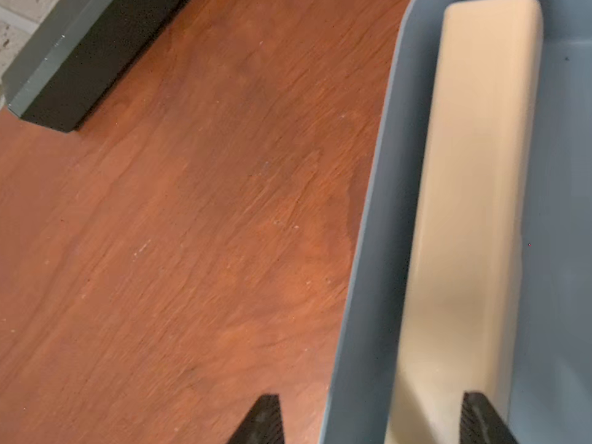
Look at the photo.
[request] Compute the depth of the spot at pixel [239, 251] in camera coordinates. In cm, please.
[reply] About 19.7 cm.
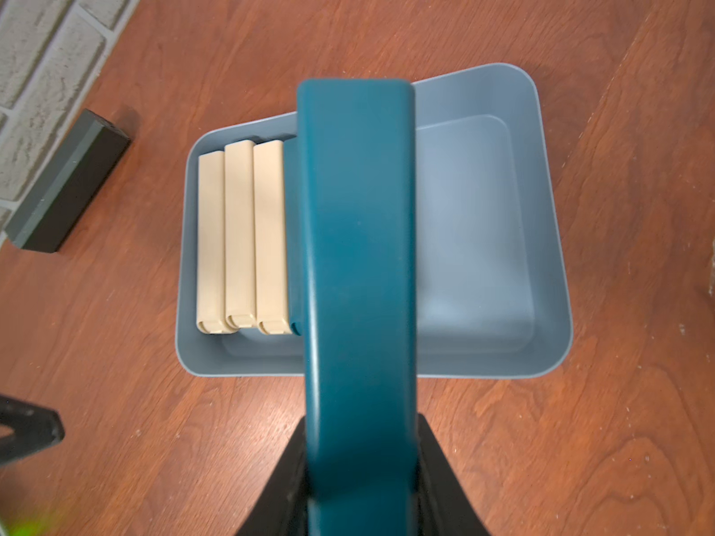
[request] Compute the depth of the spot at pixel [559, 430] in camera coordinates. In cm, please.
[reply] About 19.2 cm.
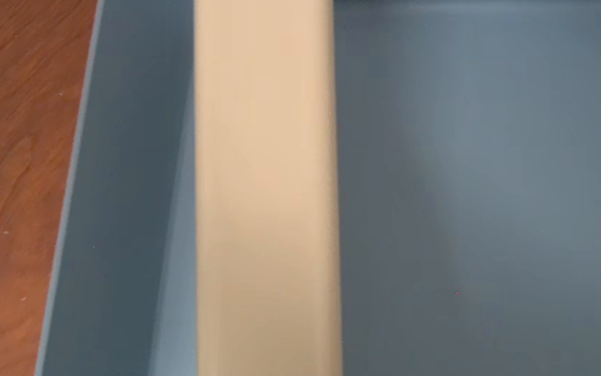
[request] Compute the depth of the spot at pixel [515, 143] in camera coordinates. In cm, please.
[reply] About 13.5 cm.
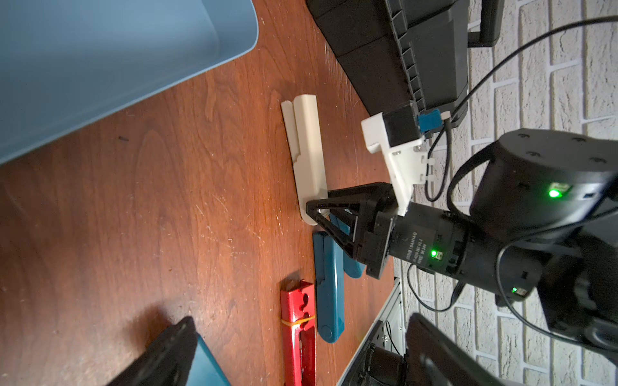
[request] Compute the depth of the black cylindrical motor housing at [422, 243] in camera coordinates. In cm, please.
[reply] About 19.0 cm.
